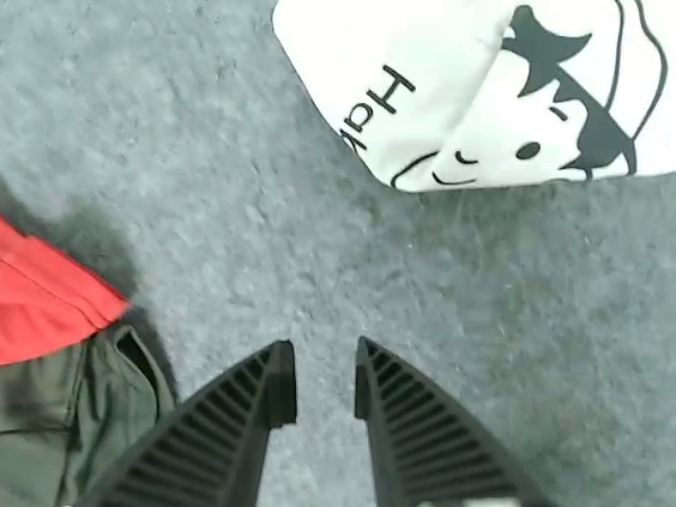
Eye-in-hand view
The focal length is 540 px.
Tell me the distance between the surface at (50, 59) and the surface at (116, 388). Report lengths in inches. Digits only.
7.3
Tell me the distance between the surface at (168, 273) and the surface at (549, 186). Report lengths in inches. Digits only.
7.8
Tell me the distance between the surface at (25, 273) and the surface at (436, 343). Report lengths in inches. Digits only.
7.7
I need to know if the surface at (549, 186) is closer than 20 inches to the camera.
yes
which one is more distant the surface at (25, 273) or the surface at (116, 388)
surface at (116, 388)
